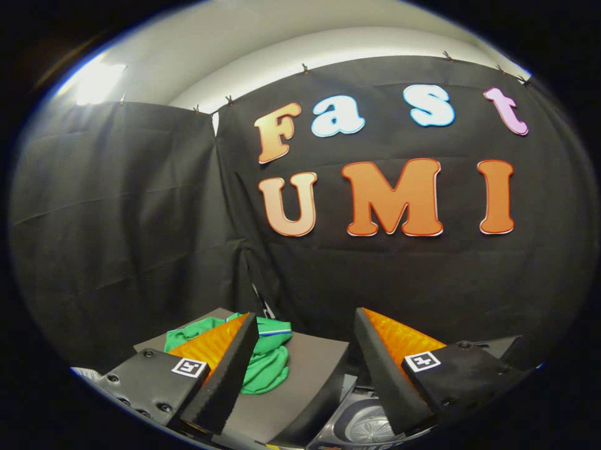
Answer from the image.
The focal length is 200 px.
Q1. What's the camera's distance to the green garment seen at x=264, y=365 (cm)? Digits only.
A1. 29.7

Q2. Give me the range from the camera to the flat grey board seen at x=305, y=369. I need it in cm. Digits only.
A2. 29.7

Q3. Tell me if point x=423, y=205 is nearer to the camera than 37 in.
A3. Yes

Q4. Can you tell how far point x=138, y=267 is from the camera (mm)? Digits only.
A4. 631

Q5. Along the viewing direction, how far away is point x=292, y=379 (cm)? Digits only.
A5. 27.1

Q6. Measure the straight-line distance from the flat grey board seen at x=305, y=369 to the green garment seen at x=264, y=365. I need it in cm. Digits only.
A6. 8.3

